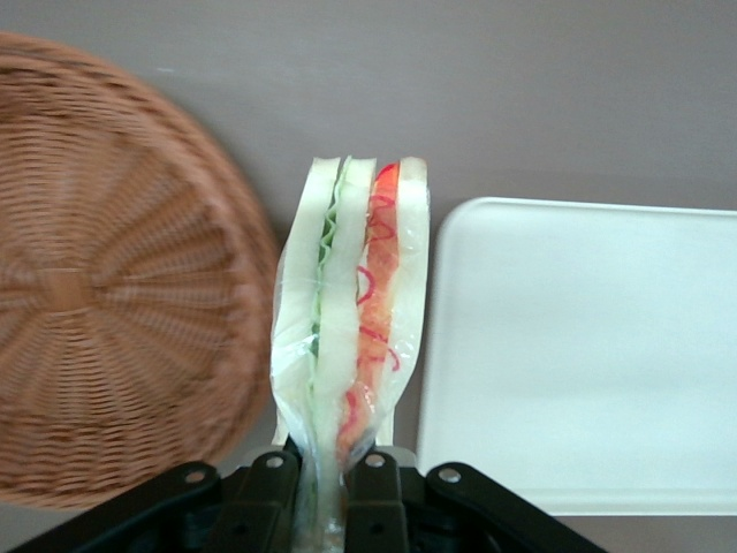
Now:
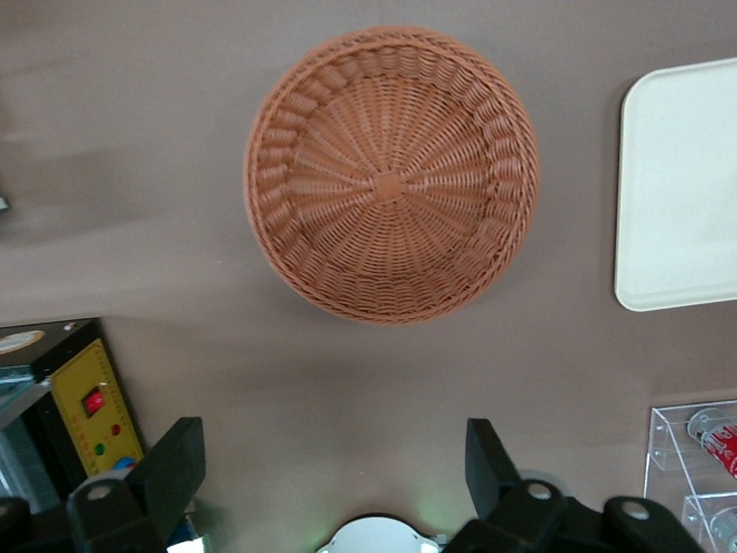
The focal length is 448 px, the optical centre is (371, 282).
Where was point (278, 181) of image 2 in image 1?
out of view
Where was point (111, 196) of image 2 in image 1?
out of view
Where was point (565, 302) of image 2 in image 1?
hidden
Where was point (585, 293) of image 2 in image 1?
hidden
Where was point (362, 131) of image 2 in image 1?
[26, 199]
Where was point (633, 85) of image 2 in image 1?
[455, 209]
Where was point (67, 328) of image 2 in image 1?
out of view
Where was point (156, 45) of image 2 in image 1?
out of view
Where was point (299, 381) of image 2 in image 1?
out of view
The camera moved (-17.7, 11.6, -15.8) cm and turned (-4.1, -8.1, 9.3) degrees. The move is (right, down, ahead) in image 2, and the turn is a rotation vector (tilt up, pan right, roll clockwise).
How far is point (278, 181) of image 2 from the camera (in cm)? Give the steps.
Same point in image 1: out of view, so can't triangulate
Depth by eye ≈ 47.4 cm
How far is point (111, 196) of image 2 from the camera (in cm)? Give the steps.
Same point in image 1: out of view, so can't triangulate
Depth by eye ≈ 50.9 cm
